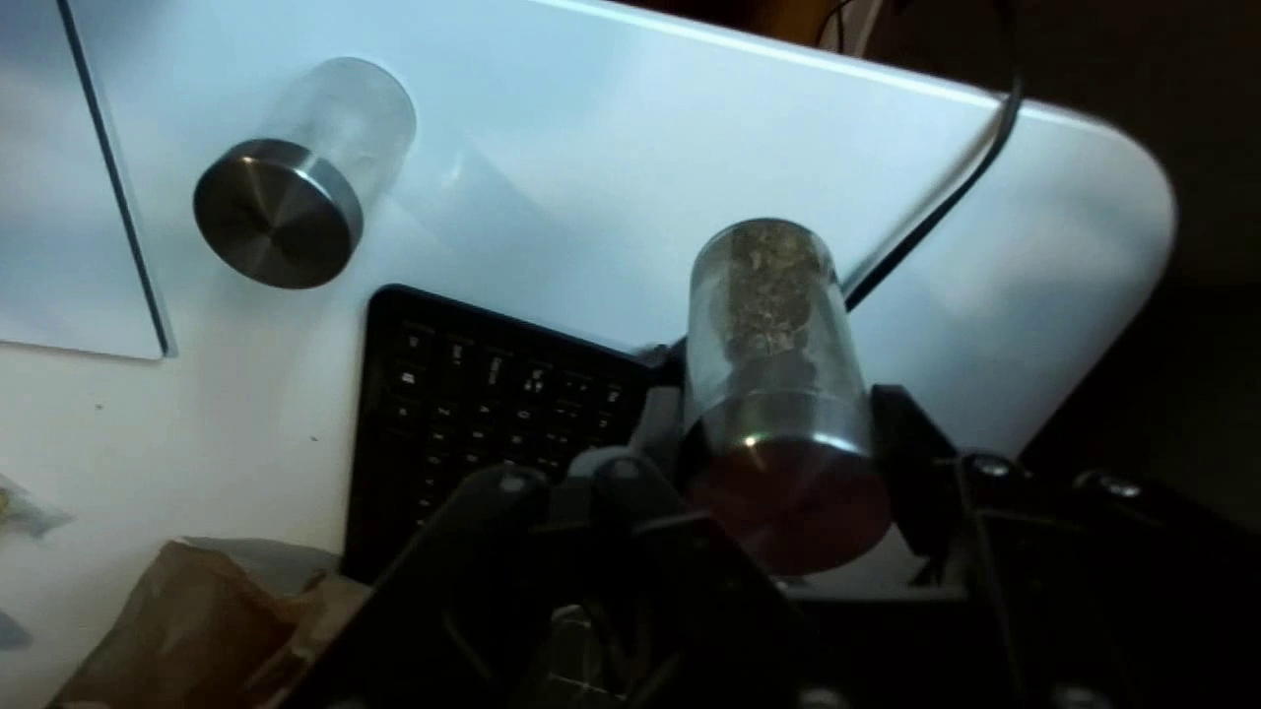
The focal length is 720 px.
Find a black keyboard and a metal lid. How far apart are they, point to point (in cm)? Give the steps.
Black keyboard: at (488, 392), depth ~ 35.5 cm
Metal lid: at (278, 213), depth ~ 21.0 cm
Offset across the image ~ 6.7 cm
Depth offset = 35.5 - 21.0 = 14.5 cm
Distance = sqrt(offset across the image**2 + depth offset**2) = sqrt(6.7**2 + 14.5**2) = 16.0 cm
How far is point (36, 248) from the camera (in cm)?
31.7
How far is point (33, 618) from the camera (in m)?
0.523
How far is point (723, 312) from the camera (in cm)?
17.6
